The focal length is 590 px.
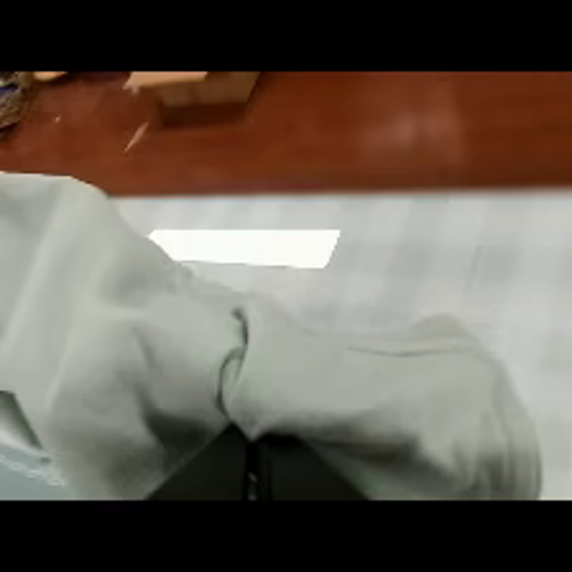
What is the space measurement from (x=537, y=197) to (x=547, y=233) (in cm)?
4.0

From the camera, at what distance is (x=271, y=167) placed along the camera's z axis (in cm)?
70.7

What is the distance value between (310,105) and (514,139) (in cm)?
25.7

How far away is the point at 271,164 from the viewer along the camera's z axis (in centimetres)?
70.8

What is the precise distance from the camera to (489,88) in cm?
61.6

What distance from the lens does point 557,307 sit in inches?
18.79

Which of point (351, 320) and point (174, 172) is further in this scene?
point (174, 172)

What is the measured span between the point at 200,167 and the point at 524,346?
465 mm

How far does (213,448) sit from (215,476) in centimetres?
2.0

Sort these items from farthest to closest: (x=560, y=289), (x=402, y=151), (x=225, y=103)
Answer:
1. (x=225, y=103)
2. (x=402, y=151)
3. (x=560, y=289)

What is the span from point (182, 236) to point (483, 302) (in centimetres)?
36.7

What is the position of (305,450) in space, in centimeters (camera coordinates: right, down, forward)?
(1.5, 3.6, 16.0)

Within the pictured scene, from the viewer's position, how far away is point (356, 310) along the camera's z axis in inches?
22.10

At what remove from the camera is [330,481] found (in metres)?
0.140

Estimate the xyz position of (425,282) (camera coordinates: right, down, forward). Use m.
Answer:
(0.163, -0.033, 0.541)

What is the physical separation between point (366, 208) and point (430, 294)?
127 millimetres

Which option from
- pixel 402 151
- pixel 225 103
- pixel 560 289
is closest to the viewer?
pixel 560 289

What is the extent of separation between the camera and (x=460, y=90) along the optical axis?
630 mm

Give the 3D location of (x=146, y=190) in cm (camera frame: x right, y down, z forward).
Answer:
(-13.8, -17.4, 79.7)

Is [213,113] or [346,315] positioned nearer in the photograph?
[346,315]

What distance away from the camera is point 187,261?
693 millimetres

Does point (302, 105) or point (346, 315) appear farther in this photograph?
point (302, 105)

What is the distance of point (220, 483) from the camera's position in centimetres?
13.8
